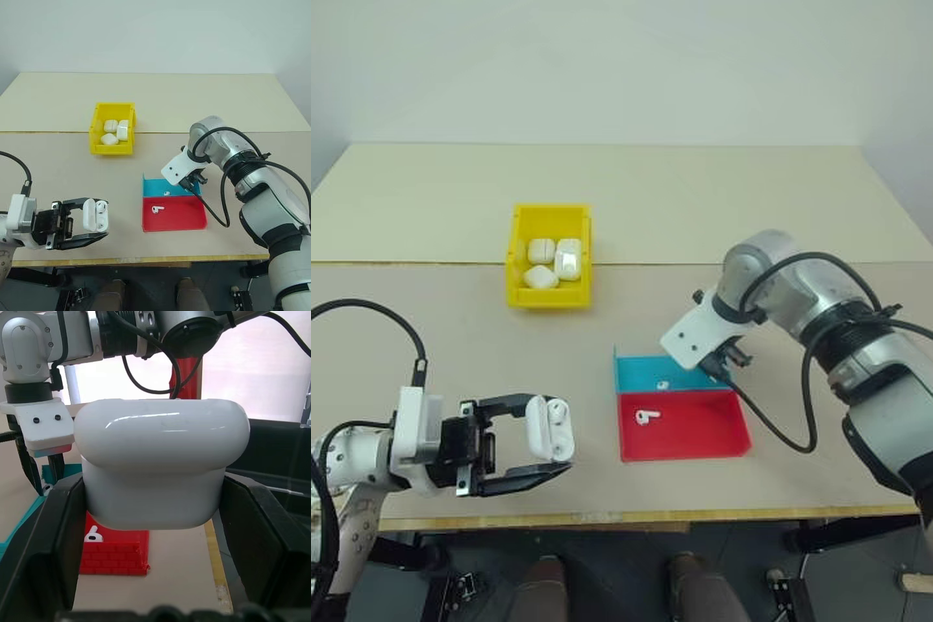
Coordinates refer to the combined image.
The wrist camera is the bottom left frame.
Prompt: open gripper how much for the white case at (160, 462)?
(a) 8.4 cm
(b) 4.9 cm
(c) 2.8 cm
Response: (b) 4.9 cm

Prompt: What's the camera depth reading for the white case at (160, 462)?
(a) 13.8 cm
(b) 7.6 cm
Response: (b) 7.6 cm

